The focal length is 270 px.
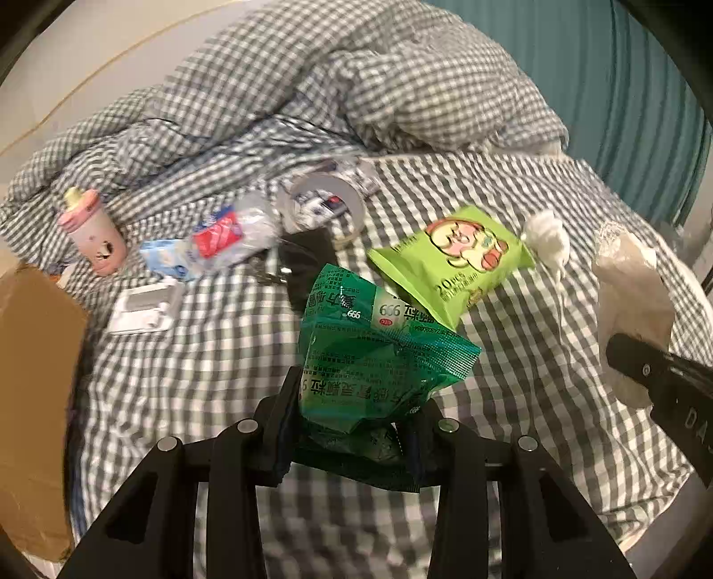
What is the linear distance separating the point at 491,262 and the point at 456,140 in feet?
0.94

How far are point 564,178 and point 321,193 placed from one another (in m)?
0.42

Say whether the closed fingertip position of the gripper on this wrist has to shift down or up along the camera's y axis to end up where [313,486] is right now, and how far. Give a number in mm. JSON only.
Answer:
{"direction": "down", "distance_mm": 79}

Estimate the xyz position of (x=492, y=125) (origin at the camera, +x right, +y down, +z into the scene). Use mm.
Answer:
(257, -317, 357)

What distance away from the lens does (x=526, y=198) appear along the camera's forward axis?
318 millimetres

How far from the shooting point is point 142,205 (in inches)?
14.57

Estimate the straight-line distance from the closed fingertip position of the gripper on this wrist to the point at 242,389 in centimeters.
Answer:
10.6

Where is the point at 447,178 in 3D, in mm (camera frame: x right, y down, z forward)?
(142, -177, 339)

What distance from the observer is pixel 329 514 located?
13.1 cm

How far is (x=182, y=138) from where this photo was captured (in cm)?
32.0

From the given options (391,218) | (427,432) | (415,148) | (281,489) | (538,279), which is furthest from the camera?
(415,148)

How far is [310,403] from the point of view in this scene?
0.09m

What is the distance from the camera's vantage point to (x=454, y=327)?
0.651ft

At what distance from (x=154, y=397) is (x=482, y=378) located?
272 mm

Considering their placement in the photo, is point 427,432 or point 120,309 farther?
point 120,309

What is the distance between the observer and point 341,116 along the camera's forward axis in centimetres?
38.3

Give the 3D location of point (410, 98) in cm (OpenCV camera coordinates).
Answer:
(9.3, -30.2, 31.1)

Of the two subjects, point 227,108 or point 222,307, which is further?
point 227,108

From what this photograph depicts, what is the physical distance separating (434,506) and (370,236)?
0.842 feet

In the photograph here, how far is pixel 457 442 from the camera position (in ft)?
0.23

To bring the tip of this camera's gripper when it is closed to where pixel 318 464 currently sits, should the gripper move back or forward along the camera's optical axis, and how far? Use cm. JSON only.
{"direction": "back", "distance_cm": 3.7}

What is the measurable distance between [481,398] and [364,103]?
0.41 meters

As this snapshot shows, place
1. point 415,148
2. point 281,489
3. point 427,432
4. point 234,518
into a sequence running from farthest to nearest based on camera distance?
point 415,148 > point 281,489 > point 427,432 > point 234,518

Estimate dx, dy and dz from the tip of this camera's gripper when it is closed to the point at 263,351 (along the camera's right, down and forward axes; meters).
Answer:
(-0.067, 0.003, 0.084)

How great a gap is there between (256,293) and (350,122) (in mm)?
339

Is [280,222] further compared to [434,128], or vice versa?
[434,128]

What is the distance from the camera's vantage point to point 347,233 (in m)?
0.30
